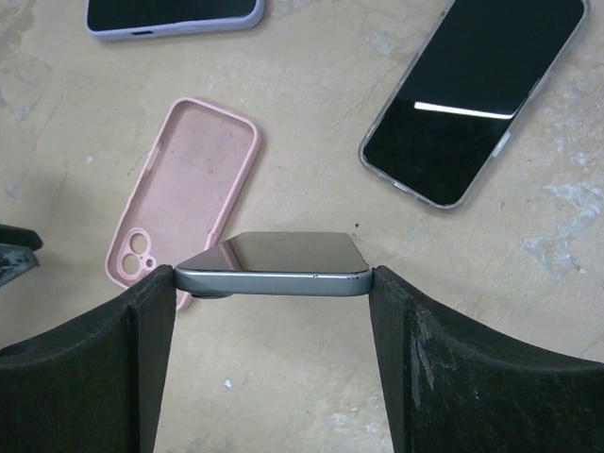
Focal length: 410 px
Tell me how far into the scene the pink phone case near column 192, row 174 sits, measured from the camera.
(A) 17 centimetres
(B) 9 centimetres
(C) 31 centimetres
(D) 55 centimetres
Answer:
(C) 31 centimetres
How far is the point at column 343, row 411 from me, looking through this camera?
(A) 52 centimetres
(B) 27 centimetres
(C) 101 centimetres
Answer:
(B) 27 centimetres
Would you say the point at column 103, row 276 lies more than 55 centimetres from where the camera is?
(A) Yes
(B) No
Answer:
(B) No
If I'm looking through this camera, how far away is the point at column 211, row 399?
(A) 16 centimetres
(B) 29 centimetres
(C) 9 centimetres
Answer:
(B) 29 centimetres
